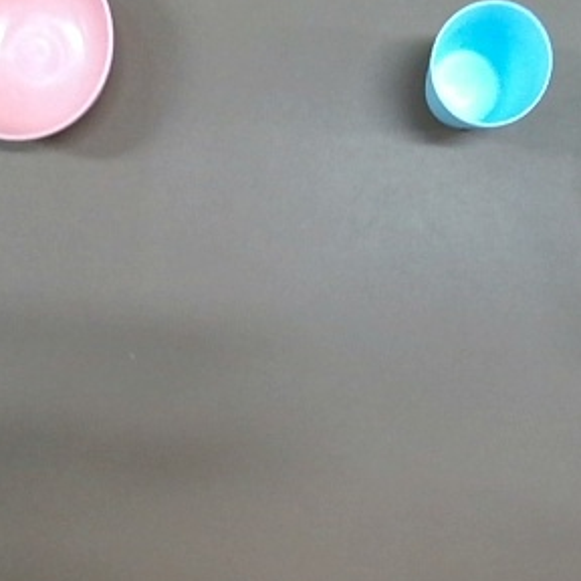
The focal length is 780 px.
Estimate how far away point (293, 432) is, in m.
0.61
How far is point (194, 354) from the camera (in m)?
0.60
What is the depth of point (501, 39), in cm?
52.7
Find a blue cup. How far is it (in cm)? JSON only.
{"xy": [487, 65], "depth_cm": 56.0}
